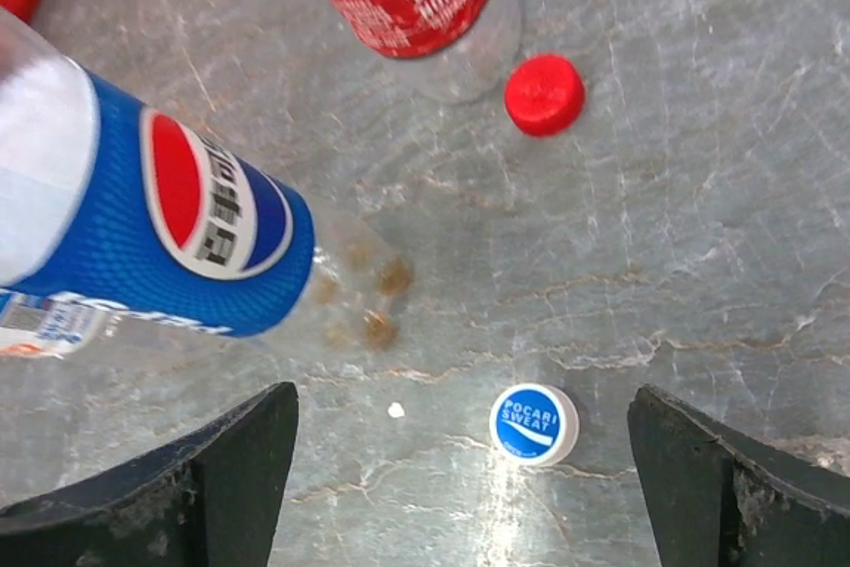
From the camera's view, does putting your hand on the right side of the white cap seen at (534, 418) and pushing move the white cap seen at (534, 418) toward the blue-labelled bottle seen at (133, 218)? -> yes
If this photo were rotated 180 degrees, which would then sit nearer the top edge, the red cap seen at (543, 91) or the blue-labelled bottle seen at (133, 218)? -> the blue-labelled bottle
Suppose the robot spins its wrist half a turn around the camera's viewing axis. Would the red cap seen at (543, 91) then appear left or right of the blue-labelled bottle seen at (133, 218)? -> left
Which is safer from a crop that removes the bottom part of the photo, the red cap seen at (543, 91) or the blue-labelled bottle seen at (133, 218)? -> the red cap
